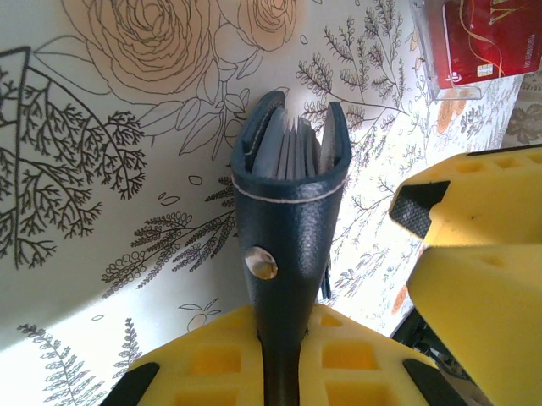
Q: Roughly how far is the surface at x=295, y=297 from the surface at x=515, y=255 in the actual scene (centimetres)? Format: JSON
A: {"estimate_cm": 4.9}
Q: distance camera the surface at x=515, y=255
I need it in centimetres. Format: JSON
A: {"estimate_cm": 7.0}
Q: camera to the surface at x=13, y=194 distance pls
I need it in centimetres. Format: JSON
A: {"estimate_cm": 7.0}
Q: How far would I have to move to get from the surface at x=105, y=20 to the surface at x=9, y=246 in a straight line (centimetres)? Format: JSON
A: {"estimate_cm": 5.5}
